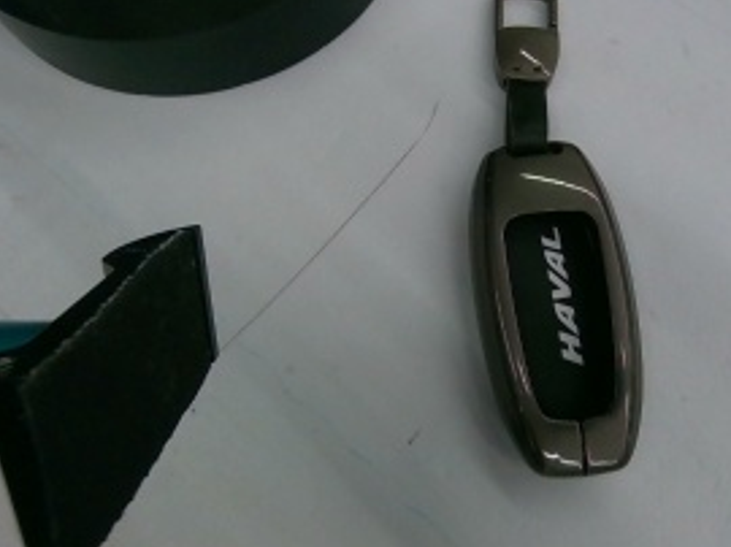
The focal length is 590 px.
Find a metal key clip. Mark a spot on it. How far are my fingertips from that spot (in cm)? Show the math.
Where the fingertips would meet: at (468, 258), depth ≈ 11.2 cm
Metal key clip: at (523, 44), depth ≈ 18.6 cm
Forward = object depth − fingertip depth = 18.6 − 11.2 = 7.4 cm
Right of the fingertips ≈ 2.3 cm
Down from the fingertips ≈ -6.3 cm
Total distance = √(forward² + right² + down²) = √(7.4² + 2.3² + (-6.3)²) = 10.0 cm
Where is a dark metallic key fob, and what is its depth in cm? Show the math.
Position in the image: (550, 272)
Edge pixels: (473, 238), (612, 218)
Apparent size = √((612 − 473)² + (238 − 218)²) = 140 px
Actual size ≈ 3.7 cm
Distance = focal length × actual size / apparent size = 590 × 3.7 / 140 = 15.6 cm
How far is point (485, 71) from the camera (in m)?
0.19
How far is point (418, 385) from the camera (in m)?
0.16
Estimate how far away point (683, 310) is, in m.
0.17
